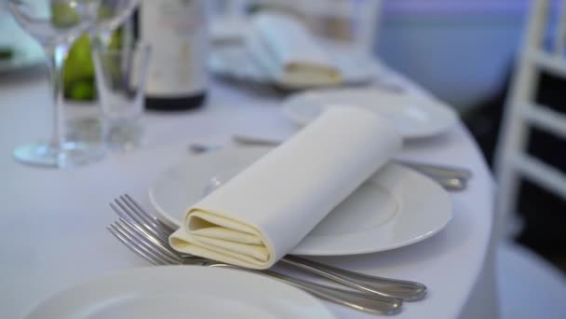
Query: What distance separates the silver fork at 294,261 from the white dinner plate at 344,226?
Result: 60 mm.
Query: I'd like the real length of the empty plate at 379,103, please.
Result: 178 mm.
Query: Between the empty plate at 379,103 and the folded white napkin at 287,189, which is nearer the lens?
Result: The folded white napkin.
